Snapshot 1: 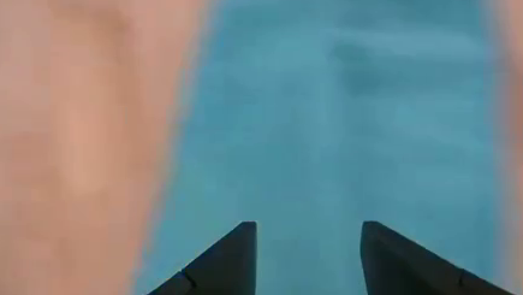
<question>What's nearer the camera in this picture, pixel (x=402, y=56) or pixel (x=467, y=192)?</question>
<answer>pixel (x=467, y=192)</answer>
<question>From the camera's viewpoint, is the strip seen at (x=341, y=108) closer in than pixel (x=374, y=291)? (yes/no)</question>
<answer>no</answer>
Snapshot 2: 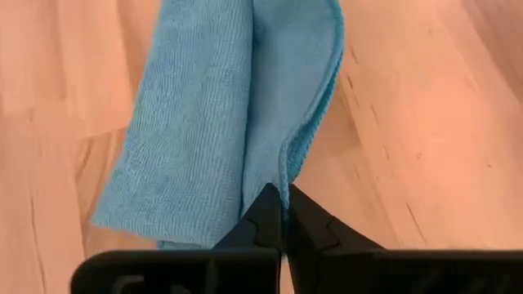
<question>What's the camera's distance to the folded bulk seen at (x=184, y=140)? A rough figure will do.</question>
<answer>16 centimetres</answer>
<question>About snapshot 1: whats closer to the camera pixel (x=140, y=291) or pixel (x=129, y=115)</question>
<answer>pixel (x=140, y=291)</answer>
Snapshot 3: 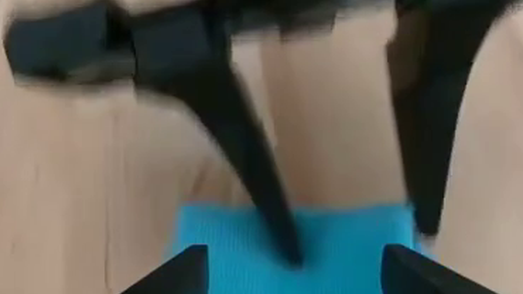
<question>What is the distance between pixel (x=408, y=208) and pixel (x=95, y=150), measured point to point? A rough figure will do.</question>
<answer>14 centimetres</answer>
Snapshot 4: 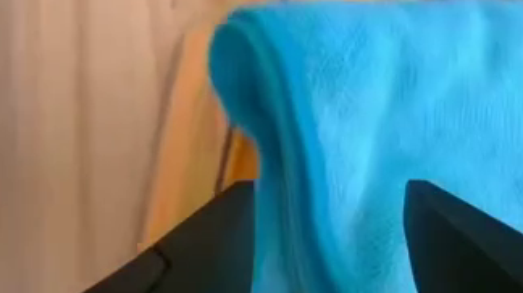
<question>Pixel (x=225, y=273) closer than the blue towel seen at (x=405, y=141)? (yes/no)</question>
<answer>yes</answer>
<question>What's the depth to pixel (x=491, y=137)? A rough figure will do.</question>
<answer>16 centimetres</answer>
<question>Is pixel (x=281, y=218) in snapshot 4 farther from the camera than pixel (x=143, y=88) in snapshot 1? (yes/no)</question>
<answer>no</answer>
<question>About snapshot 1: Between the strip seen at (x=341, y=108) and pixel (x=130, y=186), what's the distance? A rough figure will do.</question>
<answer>11 centimetres</answer>
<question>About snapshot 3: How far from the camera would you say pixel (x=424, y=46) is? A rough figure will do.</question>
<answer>14 centimetres</answer>
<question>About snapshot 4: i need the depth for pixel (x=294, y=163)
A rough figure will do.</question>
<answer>13 centimetres</answer>
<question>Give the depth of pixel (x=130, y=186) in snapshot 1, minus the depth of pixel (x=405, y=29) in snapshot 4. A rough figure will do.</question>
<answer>5 centimetres</answer>
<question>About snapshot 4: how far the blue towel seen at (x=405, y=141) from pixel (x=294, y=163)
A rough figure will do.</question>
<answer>3 centimetres</answer>
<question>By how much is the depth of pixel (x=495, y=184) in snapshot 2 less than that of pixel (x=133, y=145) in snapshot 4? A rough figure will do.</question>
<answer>6 centimetres</answer>
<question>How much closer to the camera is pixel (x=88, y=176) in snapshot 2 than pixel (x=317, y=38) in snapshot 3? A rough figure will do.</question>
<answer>7 centimetres</answer>
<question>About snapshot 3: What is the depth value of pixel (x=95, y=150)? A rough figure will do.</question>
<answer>21 centimetres</answer>
